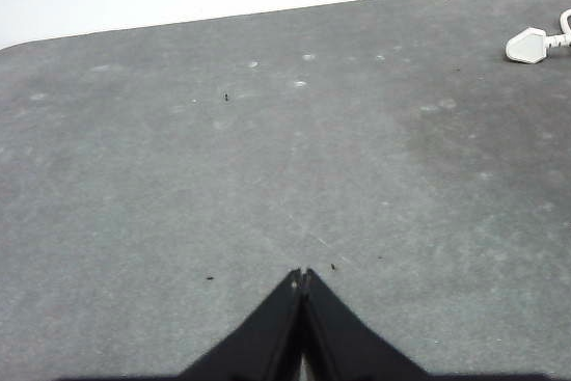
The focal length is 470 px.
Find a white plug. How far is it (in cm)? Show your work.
Location: (527, 48)
Edge pixels: (526, 29), (526, 62)
Span in pixels = 62 − 29 = 33 px
Physical span ≈ 3.2 cm
Depth = focal length × physical span ÷ span in pixels = 470 × 3.2 ÷ 33 = 45.6 cm
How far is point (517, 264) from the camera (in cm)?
26.7
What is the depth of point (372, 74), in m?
0.489
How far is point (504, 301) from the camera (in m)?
0.248
